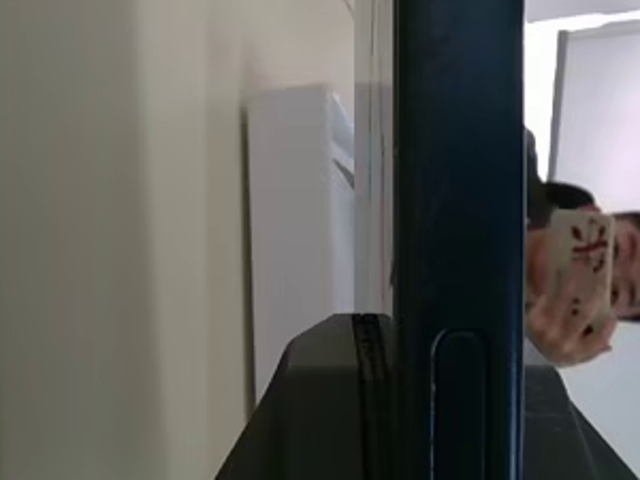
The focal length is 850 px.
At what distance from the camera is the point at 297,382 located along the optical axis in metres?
0.076

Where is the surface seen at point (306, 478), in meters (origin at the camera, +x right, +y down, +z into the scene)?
(-0.001, 0.019, 0.068)

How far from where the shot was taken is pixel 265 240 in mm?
257

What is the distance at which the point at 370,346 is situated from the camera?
3.27 inches

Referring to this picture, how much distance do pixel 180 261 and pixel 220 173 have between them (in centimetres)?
4.3

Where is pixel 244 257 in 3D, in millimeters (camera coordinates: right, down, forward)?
(-24, 6, 261)

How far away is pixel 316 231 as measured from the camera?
25.8 cm

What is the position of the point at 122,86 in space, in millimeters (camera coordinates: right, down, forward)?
(-45, -35, 191)

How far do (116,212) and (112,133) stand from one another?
0.018 metres

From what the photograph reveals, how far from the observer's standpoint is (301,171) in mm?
262

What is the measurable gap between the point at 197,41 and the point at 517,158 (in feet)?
0.630

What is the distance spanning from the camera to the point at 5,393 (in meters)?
0.133

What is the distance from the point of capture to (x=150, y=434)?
184mm

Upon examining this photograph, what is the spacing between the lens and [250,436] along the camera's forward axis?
73 millimetres

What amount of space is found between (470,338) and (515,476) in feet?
0.035

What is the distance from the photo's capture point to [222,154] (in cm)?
25.1
